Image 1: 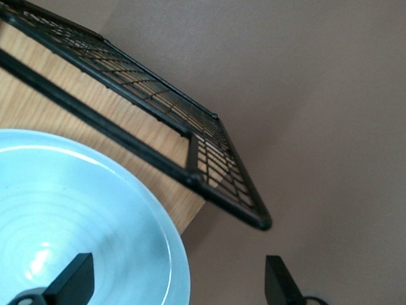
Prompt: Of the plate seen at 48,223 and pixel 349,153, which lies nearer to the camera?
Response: The plate seen at 48,223, I think.

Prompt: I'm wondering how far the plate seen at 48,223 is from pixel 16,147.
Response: Approximately 0.049 meters.

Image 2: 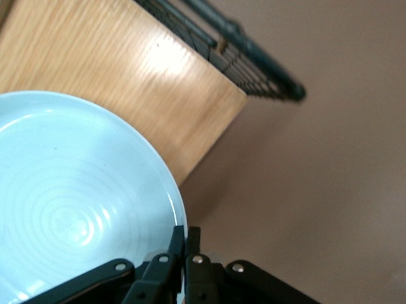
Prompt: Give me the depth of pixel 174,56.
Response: Pixel 174,56 sits about 0.152 meters away.

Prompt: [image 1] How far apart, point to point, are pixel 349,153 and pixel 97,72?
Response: Estimated: 0.304 meters.

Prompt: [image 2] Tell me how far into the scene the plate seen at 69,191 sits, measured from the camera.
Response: The plate seen at 69,191 sits about 0.169 meters away.

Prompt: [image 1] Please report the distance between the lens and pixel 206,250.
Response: 0.366 meters.

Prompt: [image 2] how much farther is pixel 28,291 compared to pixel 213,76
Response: I'd say 0.027 meters.

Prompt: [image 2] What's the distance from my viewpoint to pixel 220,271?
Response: 0.116 meters.

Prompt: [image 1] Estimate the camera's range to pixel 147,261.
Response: Somewhere near 0.181 meters.

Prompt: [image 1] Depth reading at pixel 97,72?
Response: The depth is 0.126 meters.

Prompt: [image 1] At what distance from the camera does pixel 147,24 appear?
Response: 0.302 meters.

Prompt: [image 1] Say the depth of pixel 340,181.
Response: It's about 0.346 meters away.

